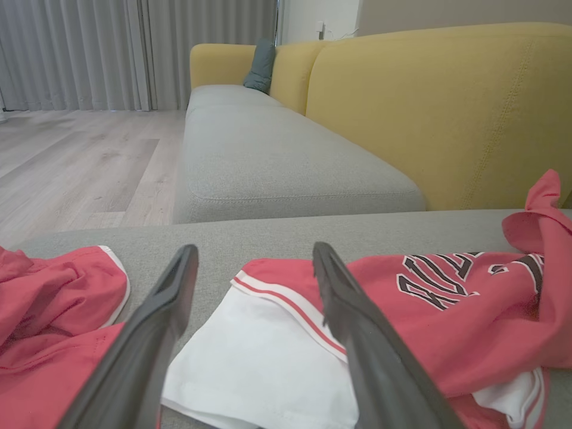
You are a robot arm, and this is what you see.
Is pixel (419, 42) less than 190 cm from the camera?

Yes

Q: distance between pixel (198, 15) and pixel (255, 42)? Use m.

0.66 m

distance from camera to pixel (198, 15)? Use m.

3.08 m

